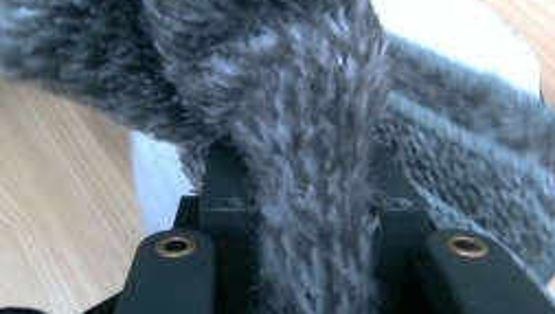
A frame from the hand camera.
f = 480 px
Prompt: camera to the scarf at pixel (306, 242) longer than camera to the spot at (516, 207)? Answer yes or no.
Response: no

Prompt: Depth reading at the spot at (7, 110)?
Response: about 0.281 m

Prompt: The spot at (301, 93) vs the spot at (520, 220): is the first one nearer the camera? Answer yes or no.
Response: yes

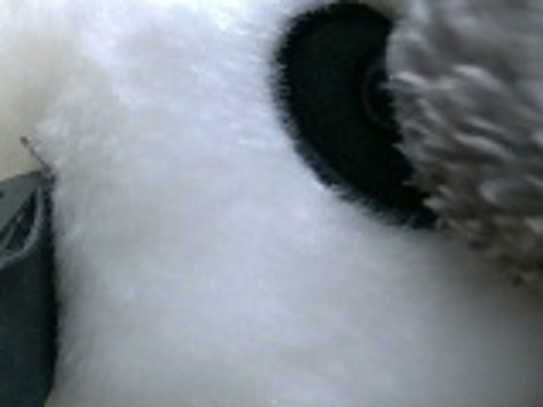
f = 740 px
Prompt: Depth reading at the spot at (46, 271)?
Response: about 0.087 m

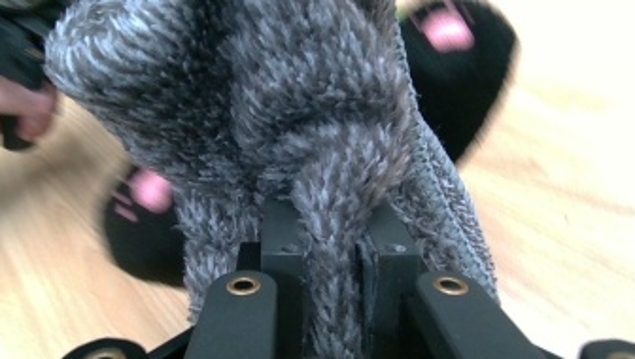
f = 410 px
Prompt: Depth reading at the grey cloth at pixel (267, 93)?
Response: about 0.084 m

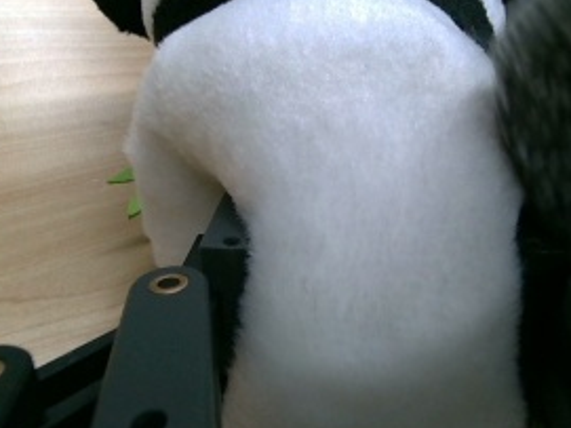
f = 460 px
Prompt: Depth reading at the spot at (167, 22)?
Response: about 0.107 m

